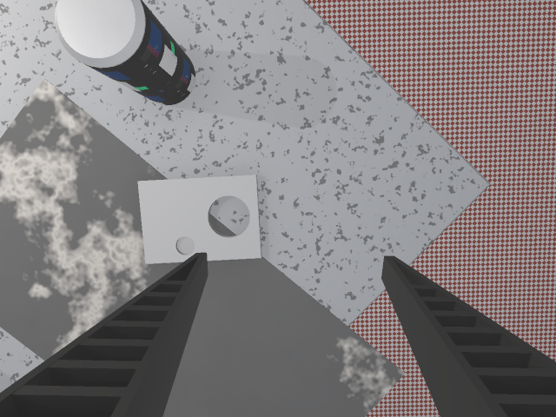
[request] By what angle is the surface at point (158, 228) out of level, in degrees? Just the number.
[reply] 0
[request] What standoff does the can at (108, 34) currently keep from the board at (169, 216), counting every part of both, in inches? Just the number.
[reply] 2.7
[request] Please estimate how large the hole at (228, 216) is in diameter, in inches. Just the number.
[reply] 1.6
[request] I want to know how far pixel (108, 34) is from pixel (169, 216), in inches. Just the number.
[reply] 6.9
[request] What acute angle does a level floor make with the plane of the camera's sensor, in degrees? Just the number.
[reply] 6
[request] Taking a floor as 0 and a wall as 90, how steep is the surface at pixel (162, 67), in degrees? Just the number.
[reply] 90
